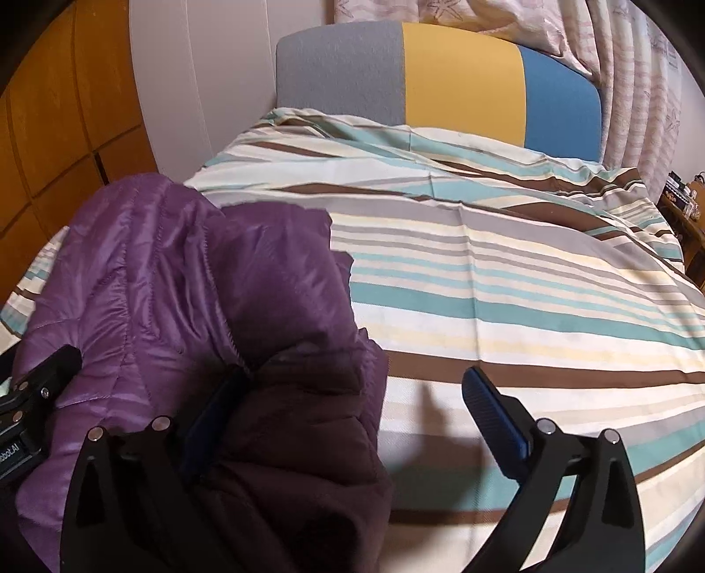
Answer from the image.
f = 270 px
- Estimate the camera's range to the spot at pixel (314, 342).
- approximately 0.103 m
- What's the depth of the striped duvet cover @ (507, 282) in this frame?
- approximately 0.195 m
- For my depth test, please say which of the spot at pixel (522, 366) and the spot at pixel (380, 273) is the farther object.
- the spot at pixel (380, 273)
